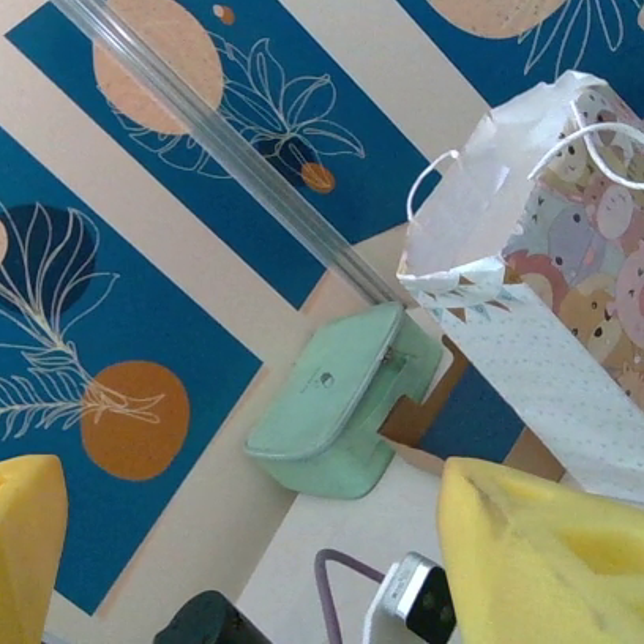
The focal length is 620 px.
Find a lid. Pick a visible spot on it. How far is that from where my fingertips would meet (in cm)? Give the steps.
Where the fingertips would meet: pixel (252, 487), depth ≈ 9.4 cm
Lid: pixel (338, 360), depth ≈ 86.6 cm
Ahead = object depth − fingertip depth = 86.6 − 9.4 = 77.2 cm
Right of the fingertips ≈ 13.2 cm
Down from the fingertips ≈ 9.9 cm
Straight-line distance = √(ahead² + right² + down²) = √(77.2² + 13.2² + 9.9²) = 78.9 cm
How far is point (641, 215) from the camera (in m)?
0.411
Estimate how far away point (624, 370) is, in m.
0.386
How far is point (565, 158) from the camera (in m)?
0.394
